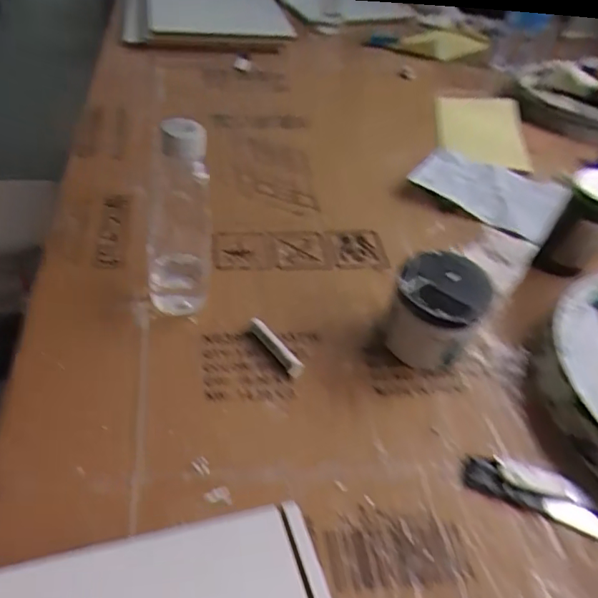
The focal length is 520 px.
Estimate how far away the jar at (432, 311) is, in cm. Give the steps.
Edge pixels: (466, 257), (399, 359)
Actual size ~ 11.3 cm
Apparent size = sqrt((466 - 399)**2 + (359 - 257)**2) = 122 px
Depth = focal length * actual size / apparent size = 520 * 11.3 / 122 = 48.2 cm
